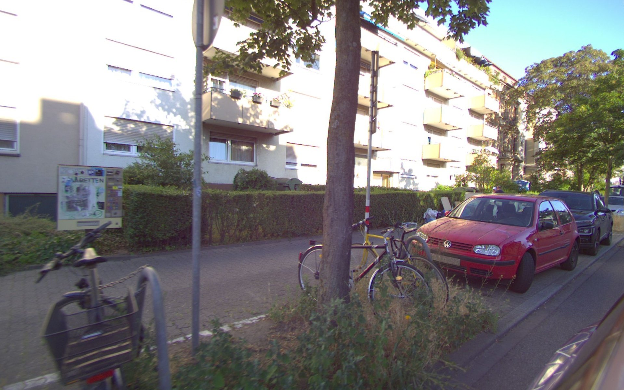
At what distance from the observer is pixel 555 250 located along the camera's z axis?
5.49m

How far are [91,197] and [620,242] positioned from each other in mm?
14128

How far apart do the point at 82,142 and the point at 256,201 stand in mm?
7821

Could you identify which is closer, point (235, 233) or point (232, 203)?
point (232, 203)

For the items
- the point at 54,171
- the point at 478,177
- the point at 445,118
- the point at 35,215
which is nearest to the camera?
the point at 35,215

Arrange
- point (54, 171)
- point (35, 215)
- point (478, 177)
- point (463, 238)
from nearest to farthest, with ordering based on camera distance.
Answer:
point (463, 238), point (35, 215), point (54, 171), point (478, 177)

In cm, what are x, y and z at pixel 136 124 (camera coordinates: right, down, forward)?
(-662, -247, 1244)

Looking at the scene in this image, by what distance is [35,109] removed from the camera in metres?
10.4

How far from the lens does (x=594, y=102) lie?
49.2ft

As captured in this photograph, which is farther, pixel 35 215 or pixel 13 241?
pixel 35 215

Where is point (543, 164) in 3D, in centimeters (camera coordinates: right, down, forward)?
(2624, -287, 3596)

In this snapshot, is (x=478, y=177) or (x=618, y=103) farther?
(x=478, y=177)

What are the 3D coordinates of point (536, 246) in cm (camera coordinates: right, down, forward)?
(347, 80, 490)

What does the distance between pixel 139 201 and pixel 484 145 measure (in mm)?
35885

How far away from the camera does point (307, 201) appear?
8183 mm

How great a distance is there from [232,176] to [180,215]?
356 inches

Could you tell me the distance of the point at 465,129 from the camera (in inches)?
1222

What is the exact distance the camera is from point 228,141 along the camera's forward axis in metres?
15.0

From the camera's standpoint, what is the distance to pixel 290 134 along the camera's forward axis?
56.3 feet

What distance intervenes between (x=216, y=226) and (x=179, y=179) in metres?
3.56

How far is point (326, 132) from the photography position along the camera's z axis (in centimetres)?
1893

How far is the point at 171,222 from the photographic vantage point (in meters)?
6.01

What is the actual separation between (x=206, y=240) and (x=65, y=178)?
2783 millimetres
